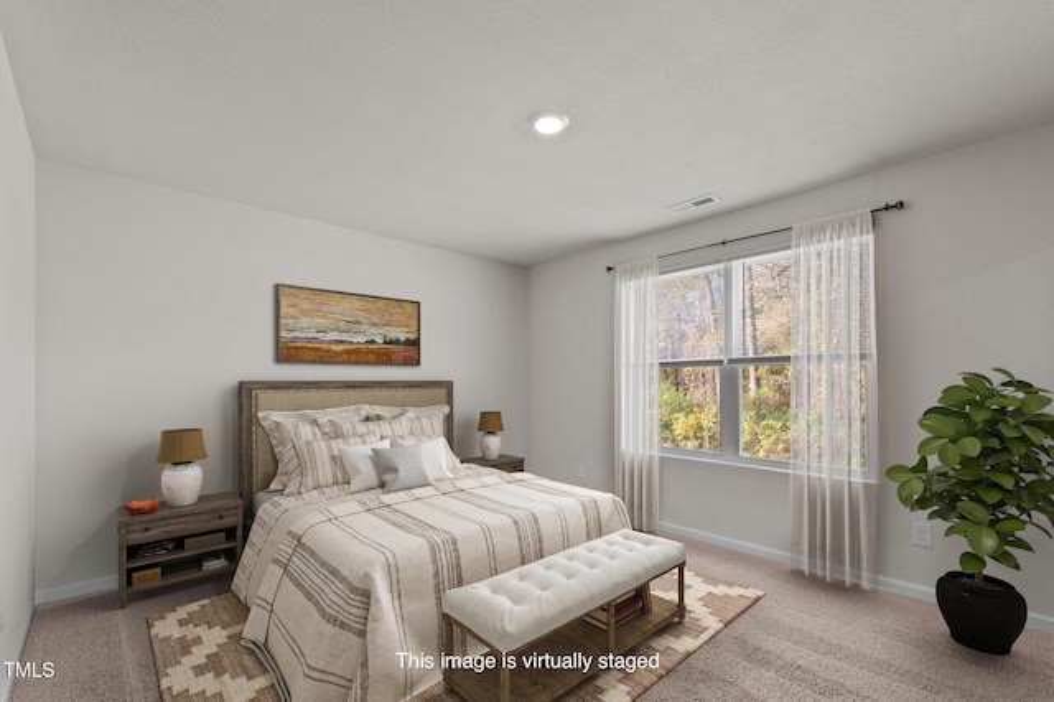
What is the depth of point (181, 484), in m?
2.943
